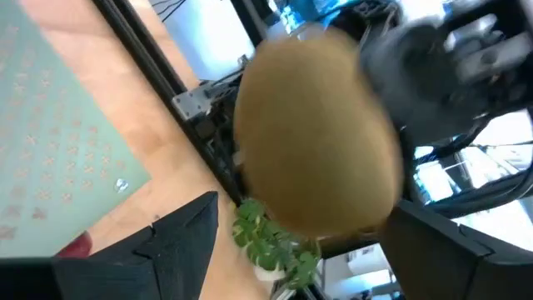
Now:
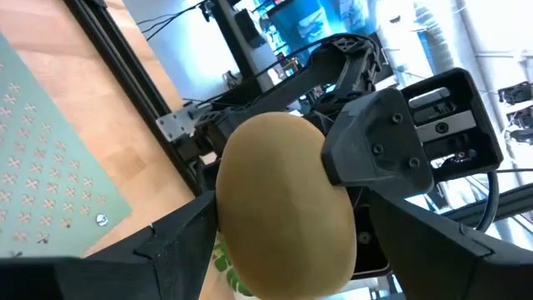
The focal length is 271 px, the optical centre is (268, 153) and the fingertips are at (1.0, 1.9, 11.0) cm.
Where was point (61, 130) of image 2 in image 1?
[81, 107]
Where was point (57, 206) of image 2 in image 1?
[78, 169]
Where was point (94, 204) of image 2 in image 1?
[114, 171]
